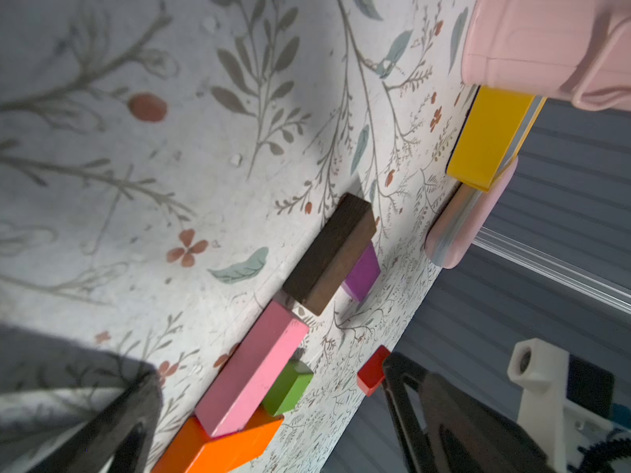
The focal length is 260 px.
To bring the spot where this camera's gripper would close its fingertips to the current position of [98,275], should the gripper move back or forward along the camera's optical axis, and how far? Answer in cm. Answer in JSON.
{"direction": "back", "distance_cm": 3.3}

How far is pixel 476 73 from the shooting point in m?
0.20

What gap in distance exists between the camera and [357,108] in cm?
11.8

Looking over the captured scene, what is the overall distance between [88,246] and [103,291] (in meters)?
0.01

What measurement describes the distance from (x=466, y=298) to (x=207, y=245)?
0.83m

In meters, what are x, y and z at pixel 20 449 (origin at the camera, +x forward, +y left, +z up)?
(0.064, 0.080, -0.054)

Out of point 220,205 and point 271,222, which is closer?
point 220,205

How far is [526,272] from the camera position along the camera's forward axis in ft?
2.47

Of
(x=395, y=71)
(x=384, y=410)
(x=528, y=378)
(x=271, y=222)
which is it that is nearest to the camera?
(x=271, y=222)

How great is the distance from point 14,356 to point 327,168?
0.11 m

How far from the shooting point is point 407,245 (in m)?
0.31

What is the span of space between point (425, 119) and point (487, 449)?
0.17 metres

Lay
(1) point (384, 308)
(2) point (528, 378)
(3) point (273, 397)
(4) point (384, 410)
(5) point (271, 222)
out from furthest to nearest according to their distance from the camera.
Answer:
(4) point (384, 410), (1) point (384, 308), (2) point (528, 378), (3) point (273, 397), (5) point (271, 222)

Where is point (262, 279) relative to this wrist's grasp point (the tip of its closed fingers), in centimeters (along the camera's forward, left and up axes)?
(2.3, 1.6, 3.2)

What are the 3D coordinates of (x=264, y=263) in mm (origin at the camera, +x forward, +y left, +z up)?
(113, 23, -11)

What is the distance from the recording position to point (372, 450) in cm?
68.8

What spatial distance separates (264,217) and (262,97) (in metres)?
0.04

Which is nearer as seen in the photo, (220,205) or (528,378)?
(220,205)

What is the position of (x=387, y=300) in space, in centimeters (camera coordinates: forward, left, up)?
(36.4, -9.4, -8.0)

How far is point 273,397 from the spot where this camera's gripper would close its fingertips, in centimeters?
8.5

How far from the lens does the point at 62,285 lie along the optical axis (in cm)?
5.7

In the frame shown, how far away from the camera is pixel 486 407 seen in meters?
0.17

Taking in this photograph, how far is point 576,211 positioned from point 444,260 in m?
0.40

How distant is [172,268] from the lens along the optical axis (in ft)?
0.26

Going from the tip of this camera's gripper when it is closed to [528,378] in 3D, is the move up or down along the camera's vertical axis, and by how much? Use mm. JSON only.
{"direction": "down", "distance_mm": 40}

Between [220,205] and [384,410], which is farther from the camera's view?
[384,410]

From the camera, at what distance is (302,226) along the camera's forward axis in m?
0.12
